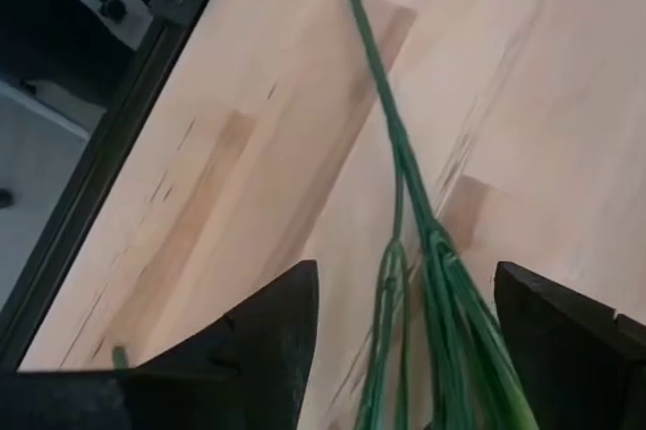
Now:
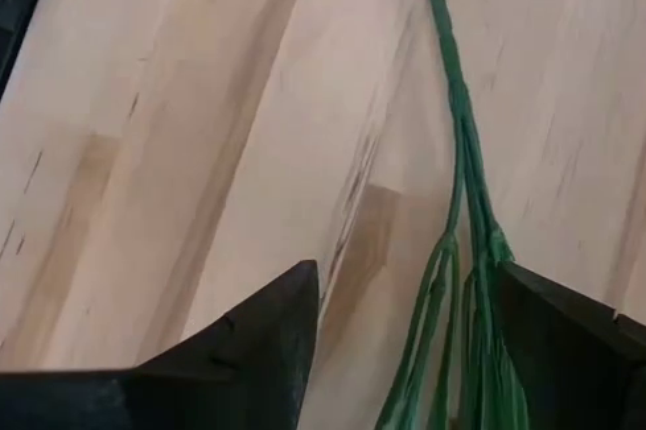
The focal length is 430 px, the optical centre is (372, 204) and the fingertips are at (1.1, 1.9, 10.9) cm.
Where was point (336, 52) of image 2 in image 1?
[445, 63]
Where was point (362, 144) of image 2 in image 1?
[461, 140]
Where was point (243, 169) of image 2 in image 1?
[351, 161]
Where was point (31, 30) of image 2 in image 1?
[198, 26]
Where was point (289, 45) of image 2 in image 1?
[406, 55]
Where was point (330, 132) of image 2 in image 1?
[432, 130]
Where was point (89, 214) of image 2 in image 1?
[224, 174]
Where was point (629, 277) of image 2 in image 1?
out of view
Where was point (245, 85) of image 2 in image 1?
[364, 86]
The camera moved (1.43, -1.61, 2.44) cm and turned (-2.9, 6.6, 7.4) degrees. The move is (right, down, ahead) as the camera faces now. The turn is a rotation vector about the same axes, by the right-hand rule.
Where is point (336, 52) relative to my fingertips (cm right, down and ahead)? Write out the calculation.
Same point in image 1: (445, 63)
Lens distortion: small
Corrected for the turn = (445, 63) rotated by (2.9, -6.6, -7.4) degrees = (376, 35)
Shift in x = 376 - 336 = 40 px
Pixels from centre = 376 - 372 = 4 px
Depth = (focal length * move right - pixels from centre * move ahead) / shift = (430 * 1.43 - 4 * 2.44) / 40 = (614.9 - 9.76) / 40 = 605.14 / 40 = 15.1 cm
Right of the camera = (x - centre x) * depth / focal length = (336 - 372) * 15.1 / 430 = -1.3 cm
Down from the camera = (y - centre y) * depth / focal length = (52 - 204) * 15.1 / 430 = -5.3 cm
Offset = (right, down, depth) - fingertips = (-1.3, -5.3, 15.1) - (1.1, 1.9, 10.9) = (-2.4, -7.2, 4.2) cm
Would the fingertips close on that exact spot? no
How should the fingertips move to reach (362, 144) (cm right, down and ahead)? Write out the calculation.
Same point in image 1: (461, 140)
Lens distortion: small
Corrected for the turn = (461, 140) rotated by (2.9, -6.6, -7.4) degrees = (401, 111)
Shift in x = 401 - 362 = 39 px
Pixels from centre = 401 - 372 = 29 px
Depth = (focal length * move right - pixels from centre * move ahead) / shift = (430 * 1.43 - 29 * 2.44) / 39 = (614.9 - 70.76) / 39 = 544.14 / 39 = 14.0 cm
Right of the camera = (x - centre x) * depth / focal length = (362 - 372) * 14.0 / 430 = -0.3 cm
Down from the camera = (y - centre y) * depth / focal length = (144 - 204) * 14.0 / 430 = -2.0 cm
Offset = (right, down, depth) - fingertips = (-0.3, -2.0, 14.0) - (1.1, 1.9, 10.9) = (-1.4, -3.9, 3.1) cm
Would the fingertips close on that exact spot? no
